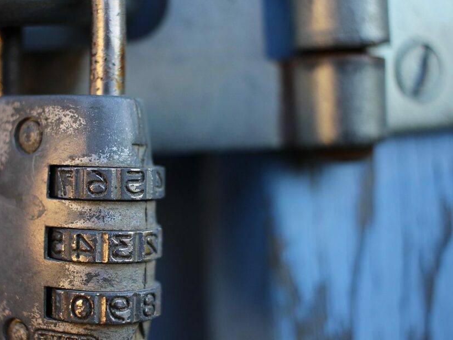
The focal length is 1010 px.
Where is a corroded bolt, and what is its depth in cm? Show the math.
Pixel: (418, 71)
Edge pixels: (414, 41), (422, 101)
Span in the image = √((422 - 414)² + (101 - 41)²) = 61 px
True span ≈ 1.0 cm
Distance = focal length · true span / span in the image = 1010 · 1.0 / 61 = 16.6 cm
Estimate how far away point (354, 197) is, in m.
0.169
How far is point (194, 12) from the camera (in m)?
0.157
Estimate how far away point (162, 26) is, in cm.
15.6
